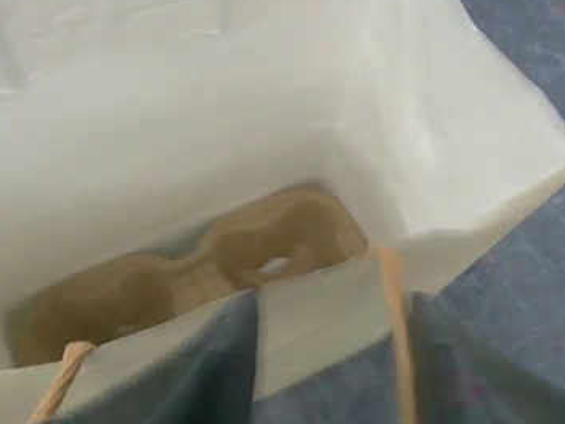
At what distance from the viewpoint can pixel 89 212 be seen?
12.87 inches

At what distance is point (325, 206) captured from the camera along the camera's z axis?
407 mm

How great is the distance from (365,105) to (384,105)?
22 mm

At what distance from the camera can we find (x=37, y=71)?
0.752 feet

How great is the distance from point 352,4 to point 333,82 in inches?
2.24

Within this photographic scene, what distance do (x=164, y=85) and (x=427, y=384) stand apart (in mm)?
190

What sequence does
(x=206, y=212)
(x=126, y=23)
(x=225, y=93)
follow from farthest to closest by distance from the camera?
(x=206, y=212)
(x=225, y=93)
(x=126, y=23)

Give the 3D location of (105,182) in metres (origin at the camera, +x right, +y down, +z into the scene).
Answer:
(-0.084, -0.014, 0.309)

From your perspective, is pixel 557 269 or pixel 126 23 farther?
pixel 557 269

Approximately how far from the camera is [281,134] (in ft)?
1.107

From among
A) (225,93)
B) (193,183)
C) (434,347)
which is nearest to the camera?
(434,347)

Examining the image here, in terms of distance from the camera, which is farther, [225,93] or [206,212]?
[206,212]

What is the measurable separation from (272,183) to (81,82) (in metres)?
0.169

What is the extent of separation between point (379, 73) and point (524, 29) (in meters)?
0.330

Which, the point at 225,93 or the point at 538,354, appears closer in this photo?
the point at 225,93

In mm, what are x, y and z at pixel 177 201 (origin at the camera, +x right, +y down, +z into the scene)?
(-58, -6, 359)

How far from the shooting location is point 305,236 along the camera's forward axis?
0.424 metres

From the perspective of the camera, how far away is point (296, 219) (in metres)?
0.412

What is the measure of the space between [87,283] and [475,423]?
13.30 inches

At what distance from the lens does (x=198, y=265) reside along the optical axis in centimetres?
39.0

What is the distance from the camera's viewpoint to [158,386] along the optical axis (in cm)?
9.4

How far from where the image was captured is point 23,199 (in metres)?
0.292

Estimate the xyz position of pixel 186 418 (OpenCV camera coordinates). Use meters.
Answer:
(-0.012, 0.026, 0.081)
